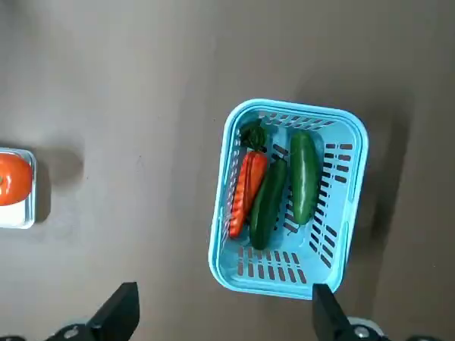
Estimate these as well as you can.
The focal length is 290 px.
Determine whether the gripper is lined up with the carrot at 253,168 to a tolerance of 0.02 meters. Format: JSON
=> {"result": false}
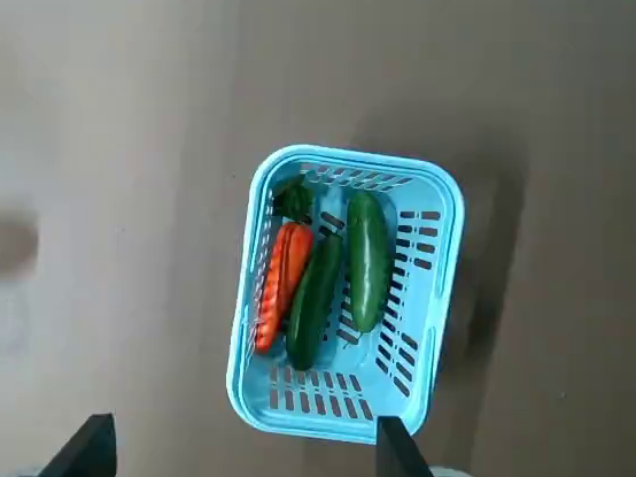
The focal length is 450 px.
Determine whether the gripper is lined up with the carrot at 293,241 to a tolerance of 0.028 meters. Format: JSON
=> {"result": false}
